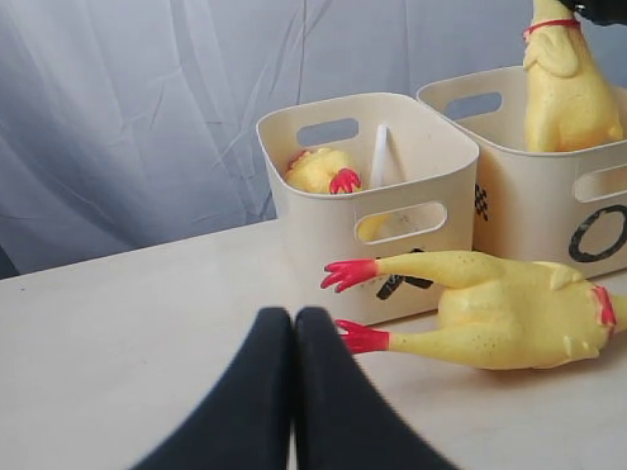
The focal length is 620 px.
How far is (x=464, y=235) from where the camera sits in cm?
55.5

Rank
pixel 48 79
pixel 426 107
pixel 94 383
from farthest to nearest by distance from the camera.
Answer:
pixel 48 79
pixel 426 107
pixel 94 383

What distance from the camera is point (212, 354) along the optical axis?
22.54 inches

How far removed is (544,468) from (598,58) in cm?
71.5

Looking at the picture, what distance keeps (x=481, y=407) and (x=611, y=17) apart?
336 mm

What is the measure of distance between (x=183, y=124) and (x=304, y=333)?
798 millimetres

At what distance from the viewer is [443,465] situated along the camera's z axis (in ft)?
0.237

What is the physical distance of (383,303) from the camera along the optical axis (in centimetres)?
56.4

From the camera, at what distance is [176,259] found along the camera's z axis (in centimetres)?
72.6

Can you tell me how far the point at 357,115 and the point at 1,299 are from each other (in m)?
0.451

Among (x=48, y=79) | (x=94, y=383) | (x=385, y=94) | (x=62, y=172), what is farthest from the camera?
(x=62, y=172)

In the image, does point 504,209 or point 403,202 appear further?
point 504,209

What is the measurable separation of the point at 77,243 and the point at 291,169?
508mm

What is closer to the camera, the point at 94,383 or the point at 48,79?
the point at 94,383

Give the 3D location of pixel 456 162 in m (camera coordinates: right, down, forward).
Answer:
(0.134, -0.068, 0.588)

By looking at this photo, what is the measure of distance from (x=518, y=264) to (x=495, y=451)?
0.483 feet

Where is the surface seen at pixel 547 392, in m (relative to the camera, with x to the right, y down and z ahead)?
(0.177, 0.118, 0.496)

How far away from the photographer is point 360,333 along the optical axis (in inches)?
17.96

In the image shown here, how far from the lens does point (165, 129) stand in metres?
0.864

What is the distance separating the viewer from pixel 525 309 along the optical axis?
1.616 ft

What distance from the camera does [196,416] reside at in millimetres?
81

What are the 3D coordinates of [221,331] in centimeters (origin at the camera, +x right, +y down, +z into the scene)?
(-8.8, 9.1, 60.0)

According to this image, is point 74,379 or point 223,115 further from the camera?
point 223,115
